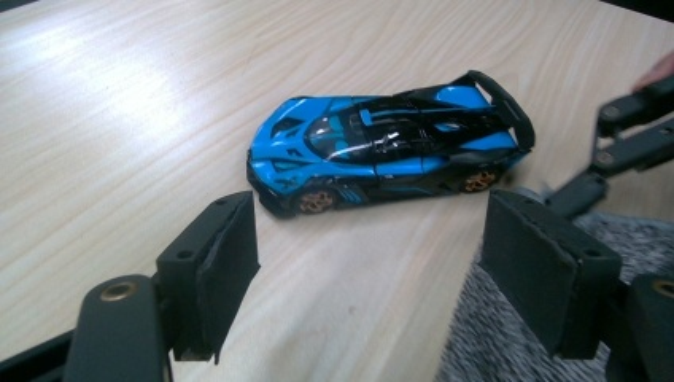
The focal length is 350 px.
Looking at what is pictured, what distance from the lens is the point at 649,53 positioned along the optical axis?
30.4 centimetres

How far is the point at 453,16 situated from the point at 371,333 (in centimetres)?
29.9

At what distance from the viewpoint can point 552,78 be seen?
27.1cm

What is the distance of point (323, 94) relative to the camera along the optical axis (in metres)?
0.24

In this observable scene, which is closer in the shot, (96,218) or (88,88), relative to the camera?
(96,218)

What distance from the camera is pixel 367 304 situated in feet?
0.51

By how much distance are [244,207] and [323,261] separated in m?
0.08

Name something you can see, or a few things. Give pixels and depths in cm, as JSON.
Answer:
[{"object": "car", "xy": [382, 147], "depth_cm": 17.7}]

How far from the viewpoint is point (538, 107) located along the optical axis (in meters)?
0.25

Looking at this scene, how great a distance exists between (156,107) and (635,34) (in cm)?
42.3

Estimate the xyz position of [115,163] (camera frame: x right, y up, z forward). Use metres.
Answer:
(-0.127, 0.016, 0.195)

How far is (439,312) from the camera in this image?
15.6 cm

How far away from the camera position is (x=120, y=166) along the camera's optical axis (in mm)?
194

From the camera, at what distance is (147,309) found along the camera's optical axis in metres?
0.06

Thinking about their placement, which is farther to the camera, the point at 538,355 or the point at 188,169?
the point at 188,169

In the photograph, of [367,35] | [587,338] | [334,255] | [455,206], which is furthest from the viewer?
[367,35]

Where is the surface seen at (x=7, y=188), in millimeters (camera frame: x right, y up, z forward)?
(-174, 1, 181)

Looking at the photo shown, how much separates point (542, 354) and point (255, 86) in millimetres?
224
